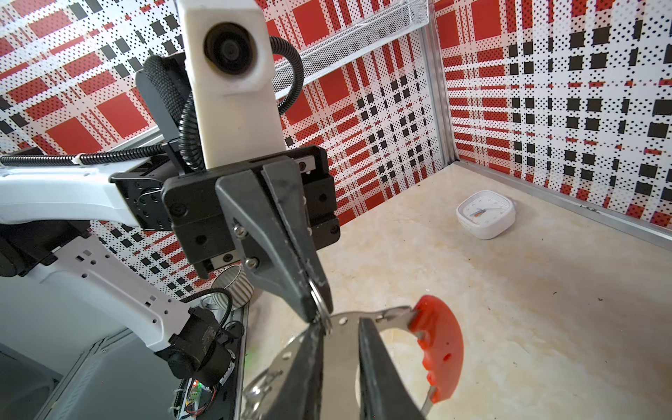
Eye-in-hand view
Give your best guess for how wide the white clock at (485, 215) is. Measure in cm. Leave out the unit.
10.1
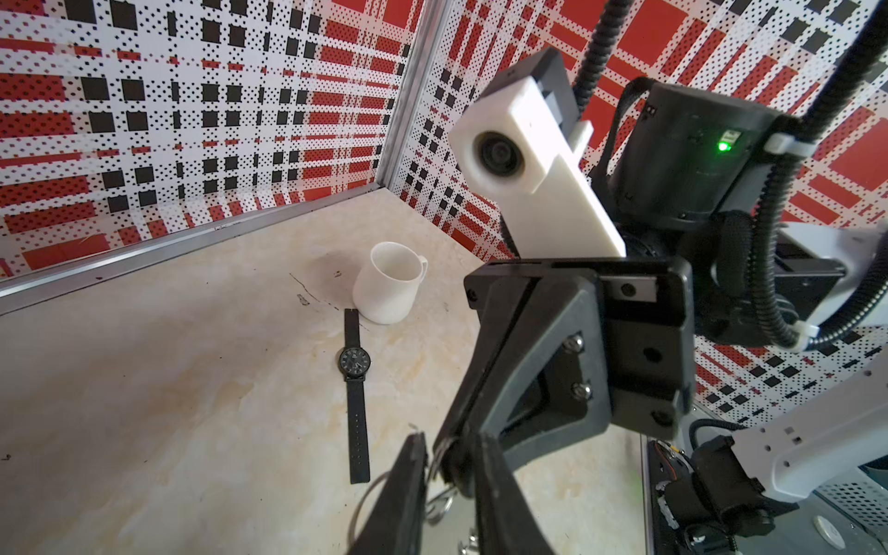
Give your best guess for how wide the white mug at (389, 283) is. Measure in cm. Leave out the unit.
8.6
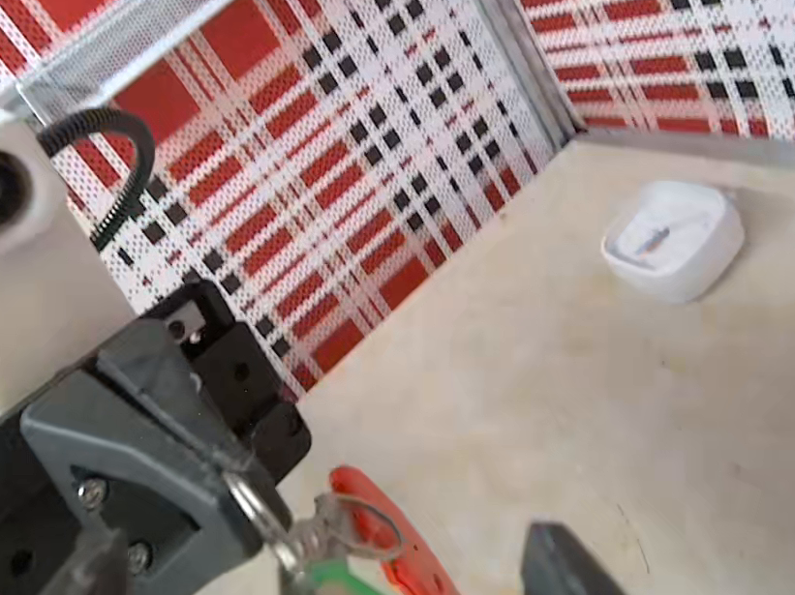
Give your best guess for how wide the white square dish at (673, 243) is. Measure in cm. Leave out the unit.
8.9
